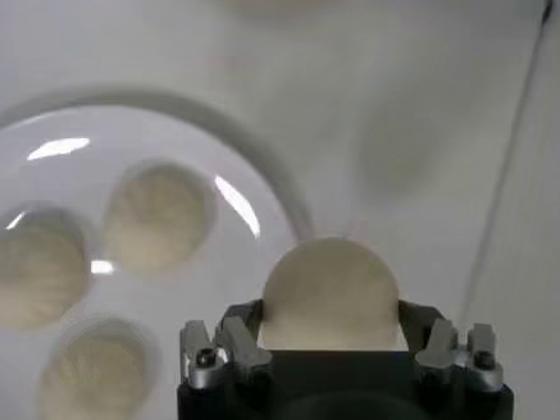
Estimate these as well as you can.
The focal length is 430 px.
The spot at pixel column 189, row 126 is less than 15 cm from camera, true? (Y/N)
N

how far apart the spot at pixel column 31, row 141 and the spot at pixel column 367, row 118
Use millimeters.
approximately 288 mm

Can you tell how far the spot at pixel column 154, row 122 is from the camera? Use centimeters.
approximately 35.3 cm

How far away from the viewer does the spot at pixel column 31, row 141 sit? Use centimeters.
approximately 34.2 cm

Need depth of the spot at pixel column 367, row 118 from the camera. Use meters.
approximately 0.411 m

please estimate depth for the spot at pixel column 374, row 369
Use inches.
approximately 6.0 in

